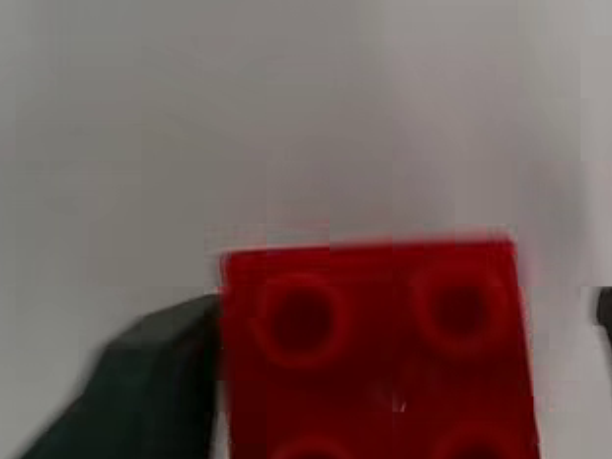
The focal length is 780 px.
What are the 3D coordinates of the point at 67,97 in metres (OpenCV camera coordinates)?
(-0.035, -0.020, 0.121)

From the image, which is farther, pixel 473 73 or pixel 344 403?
pixel 473 73

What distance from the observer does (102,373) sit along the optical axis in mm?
76

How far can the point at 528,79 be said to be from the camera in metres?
0.124

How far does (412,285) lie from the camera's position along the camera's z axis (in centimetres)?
8.8

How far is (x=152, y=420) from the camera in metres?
0.073

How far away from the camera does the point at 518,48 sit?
0.125m

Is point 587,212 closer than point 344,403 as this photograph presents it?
No

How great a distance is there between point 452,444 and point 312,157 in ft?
0.174

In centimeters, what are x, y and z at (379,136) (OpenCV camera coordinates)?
(1.2, -1.5, 12.2)

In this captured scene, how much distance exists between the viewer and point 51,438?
69mm

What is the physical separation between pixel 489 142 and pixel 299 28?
35mm

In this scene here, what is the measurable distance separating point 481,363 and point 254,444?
0.088 feet

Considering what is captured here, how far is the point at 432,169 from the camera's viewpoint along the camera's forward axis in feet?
0.398

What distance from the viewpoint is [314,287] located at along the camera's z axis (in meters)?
0.086

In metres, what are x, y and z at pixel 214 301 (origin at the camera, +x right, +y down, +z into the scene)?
(-0.011, 0.009, 0.097)

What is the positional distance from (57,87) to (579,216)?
0.083 m

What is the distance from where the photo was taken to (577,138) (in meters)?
0.122
